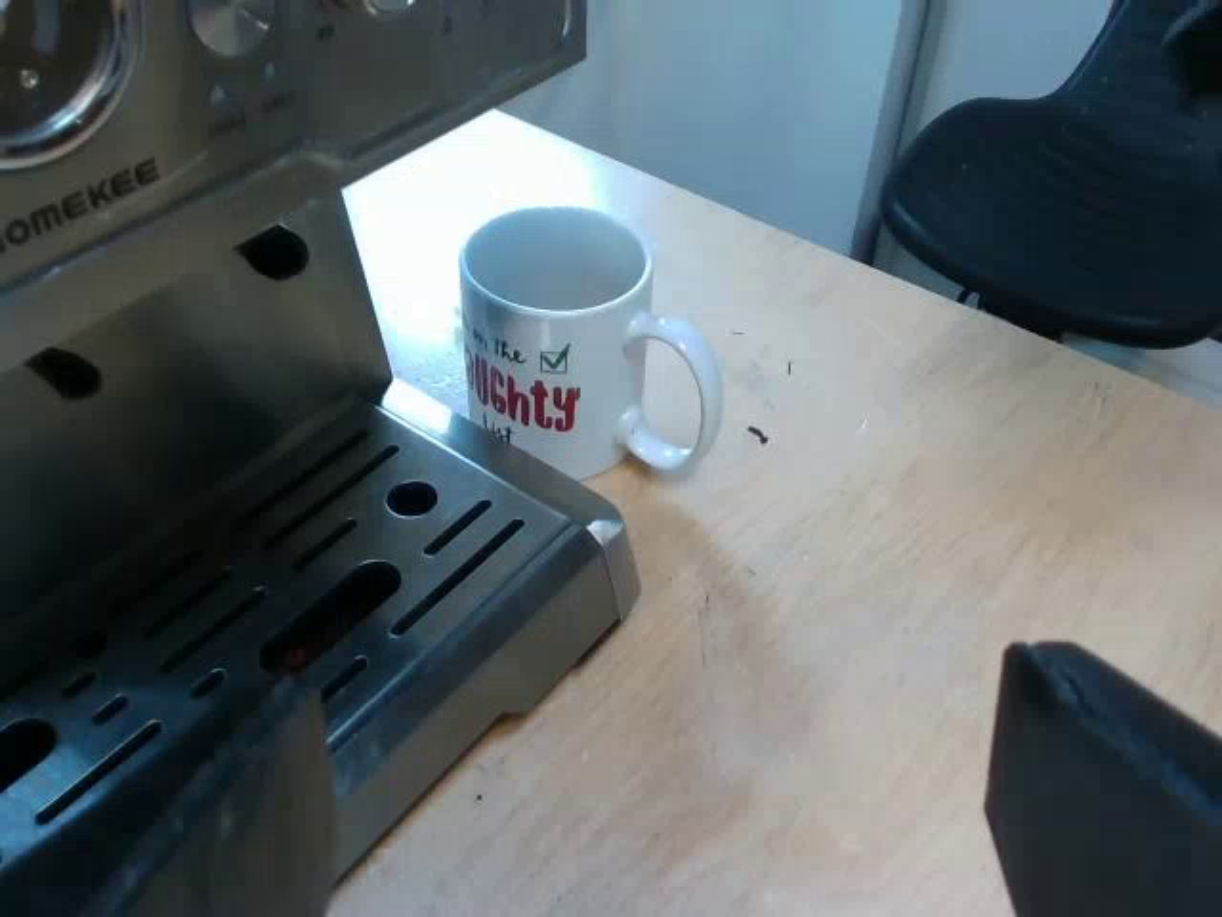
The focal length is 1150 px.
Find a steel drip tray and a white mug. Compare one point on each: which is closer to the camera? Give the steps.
Steel drip tray: at (506, 652), depth ≈ 39.2 cm
White mug: at (554, 342), depth ≈ 46.1 cm
Compare the depths: 39.2 < 46.1
Answer: steel drip tray
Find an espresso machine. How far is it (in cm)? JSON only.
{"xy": [172, 365], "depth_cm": 38.1}
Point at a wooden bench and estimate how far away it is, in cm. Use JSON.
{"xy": [900, 574], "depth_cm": 49.1}
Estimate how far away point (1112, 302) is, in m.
0.95
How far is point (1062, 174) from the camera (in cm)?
109.3
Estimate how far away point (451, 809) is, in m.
0.40
